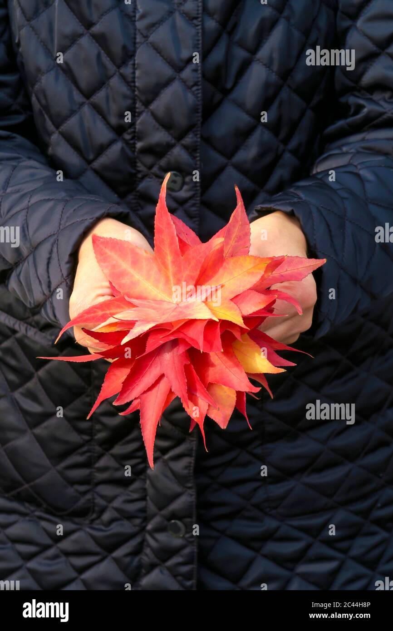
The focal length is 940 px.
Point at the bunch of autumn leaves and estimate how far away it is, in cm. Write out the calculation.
Pixel: (189, 322)
Opposite edges: (90, 413), (249, 224)
Size in pixels = √((249 − 90)² + (413 − 224)²) = 247 px
True size ≈ 19.0 cm
Depth = focal length × true size ÷ size in pixels = 940 × 19.0 ÷ 247 = 72.3 cm
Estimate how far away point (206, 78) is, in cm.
92.4
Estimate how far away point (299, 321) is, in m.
0.807
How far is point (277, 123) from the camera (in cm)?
95.3
